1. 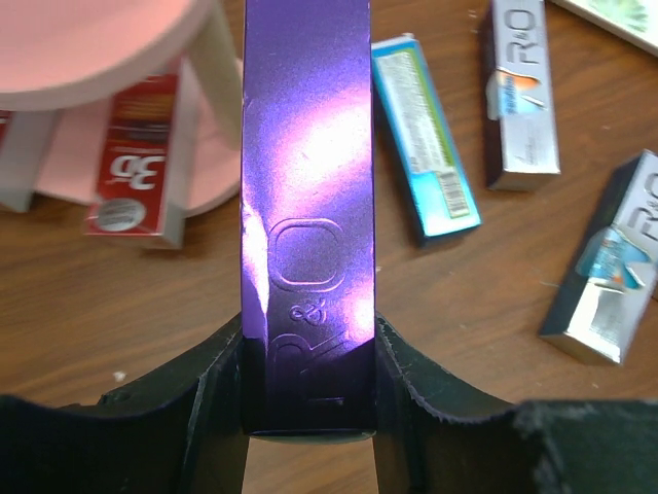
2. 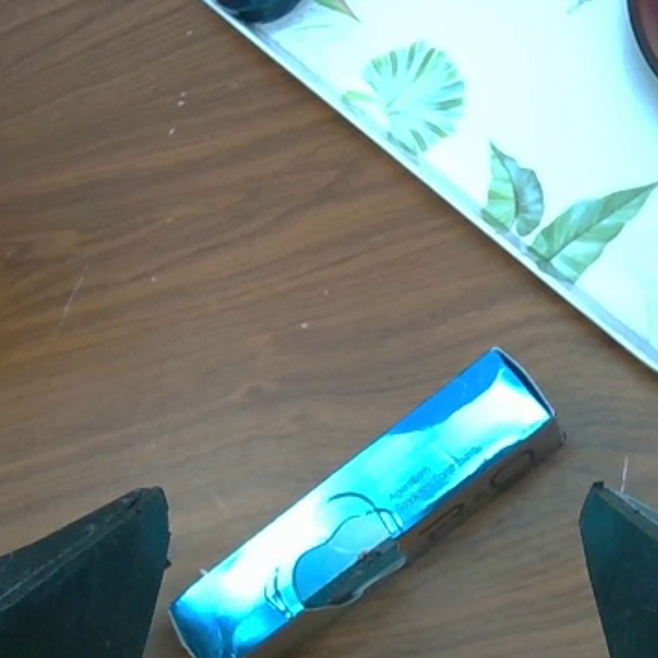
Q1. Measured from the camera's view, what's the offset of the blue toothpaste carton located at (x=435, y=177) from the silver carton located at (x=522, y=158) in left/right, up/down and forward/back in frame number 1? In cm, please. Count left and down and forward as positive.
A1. [7.6, 1.7, -0.7]

